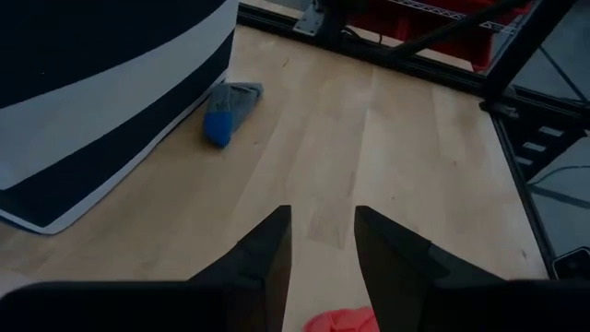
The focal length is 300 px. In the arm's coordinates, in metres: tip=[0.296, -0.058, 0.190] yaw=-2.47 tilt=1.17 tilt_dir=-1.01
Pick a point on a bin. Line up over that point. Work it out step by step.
Bin: pixel (112, 102)
Going straight down, the gripper lands: below the image
Error right in the image ≈ -0.154 m
Error up in the image ≈ 0.158 m
Image right, in the arm's axes = (cos(yaw), sin(yaw)) = (cos(-2.47), sin(-2.47)) = (-0.783, -0.622)
Image up, in the arm's axes = (-sin(yaw), cos(yaw)) = (0.622, -0.783)
Move = error right · image right + error up · image up = -0.154 · (-0.783, -0.622) + 0.158 · (0.622, -0.783) = (0.219, -0.028) m
Goal = tip + move = (0.296, -0.058) + (0.219, -0.028) = (0.515, -0.086) m
Length of the move = √(0.219² + (-0.028)²) = 0.221 m
Already lined up (within 0.02 m)? 0.221 ≥ 0.02, so no
